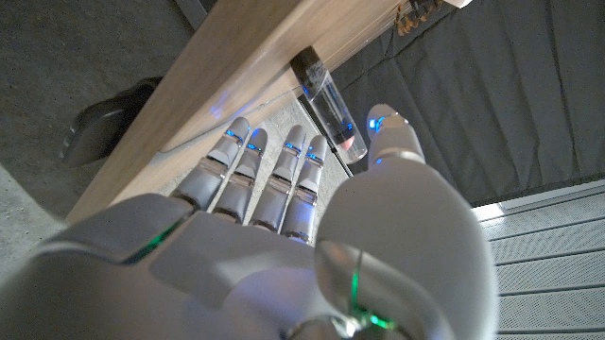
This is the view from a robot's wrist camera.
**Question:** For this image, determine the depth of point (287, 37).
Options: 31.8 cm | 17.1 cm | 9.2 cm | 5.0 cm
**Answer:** 9.2 cm

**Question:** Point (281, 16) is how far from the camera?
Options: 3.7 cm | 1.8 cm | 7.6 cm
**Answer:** 7.6 cm

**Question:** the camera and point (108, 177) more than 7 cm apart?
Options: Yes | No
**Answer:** Yes

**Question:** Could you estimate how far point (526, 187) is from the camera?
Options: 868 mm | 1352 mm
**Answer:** 868 mm

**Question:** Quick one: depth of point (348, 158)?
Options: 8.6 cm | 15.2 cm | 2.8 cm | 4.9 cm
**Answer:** 15.2 cm

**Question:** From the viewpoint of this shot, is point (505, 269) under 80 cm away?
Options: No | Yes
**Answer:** No

